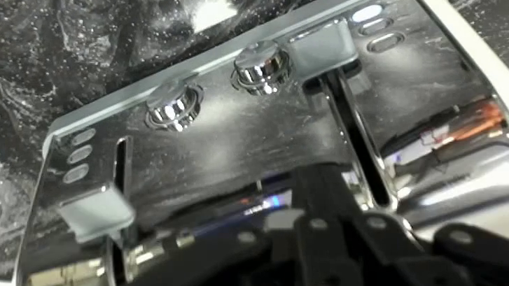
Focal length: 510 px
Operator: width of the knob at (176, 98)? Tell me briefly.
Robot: 0.029 metres
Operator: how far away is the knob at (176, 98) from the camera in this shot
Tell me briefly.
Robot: Looks like 0.276 metres.
